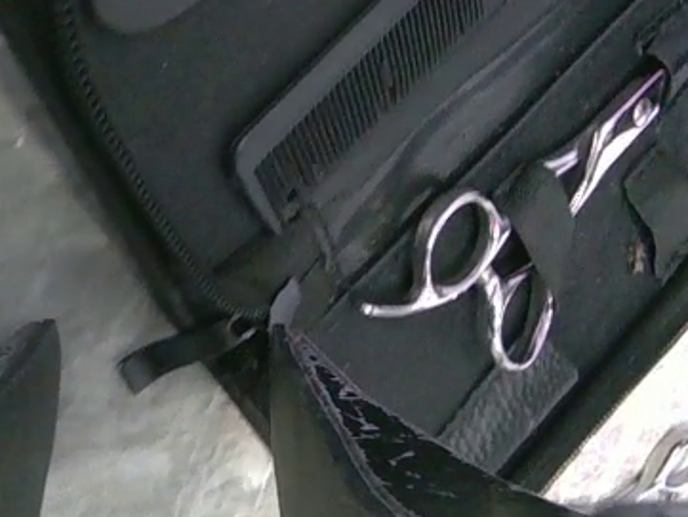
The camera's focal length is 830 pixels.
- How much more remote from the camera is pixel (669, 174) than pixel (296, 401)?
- 14.3 cm
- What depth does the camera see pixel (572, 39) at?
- 21.6 cm
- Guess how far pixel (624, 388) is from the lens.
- 27.0 cm
